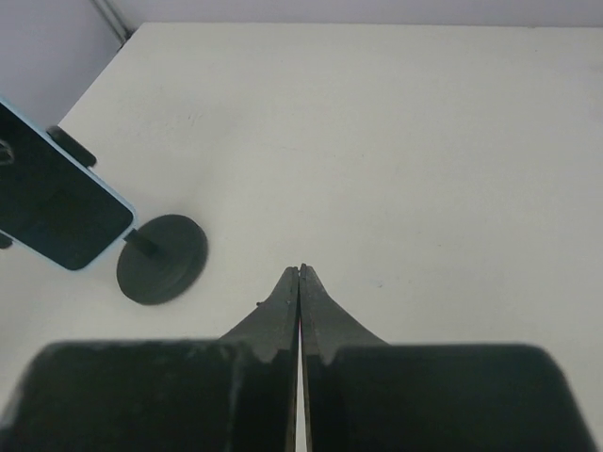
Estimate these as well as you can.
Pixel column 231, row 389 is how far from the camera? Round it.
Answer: Approximately 3 centimeters.
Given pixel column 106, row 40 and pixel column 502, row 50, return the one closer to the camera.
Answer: Pixel column 502, row 50.
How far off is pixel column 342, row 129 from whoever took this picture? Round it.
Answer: Approximately 47 centimeters.
